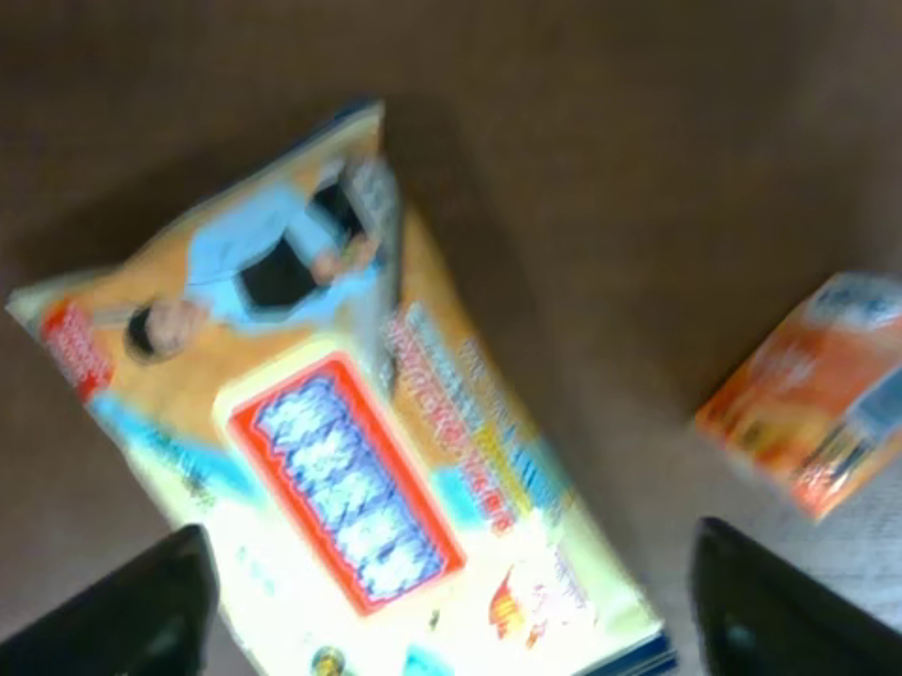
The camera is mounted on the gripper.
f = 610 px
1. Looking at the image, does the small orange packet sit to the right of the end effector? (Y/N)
Y
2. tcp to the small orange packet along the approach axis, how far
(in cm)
8.8 cm
